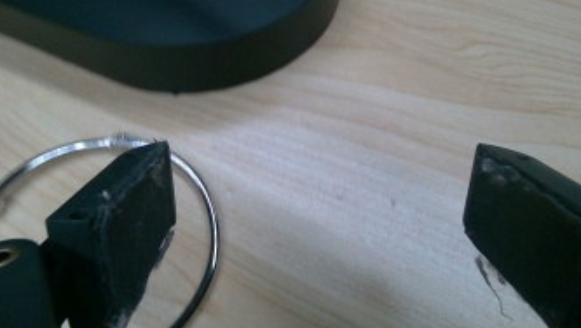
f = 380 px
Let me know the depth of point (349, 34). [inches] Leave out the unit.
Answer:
7.2
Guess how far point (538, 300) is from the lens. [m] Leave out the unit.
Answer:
0.074
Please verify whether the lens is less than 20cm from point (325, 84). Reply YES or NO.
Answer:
YES.
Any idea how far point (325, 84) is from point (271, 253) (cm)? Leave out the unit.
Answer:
7.9
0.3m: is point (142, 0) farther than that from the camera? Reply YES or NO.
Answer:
NO.
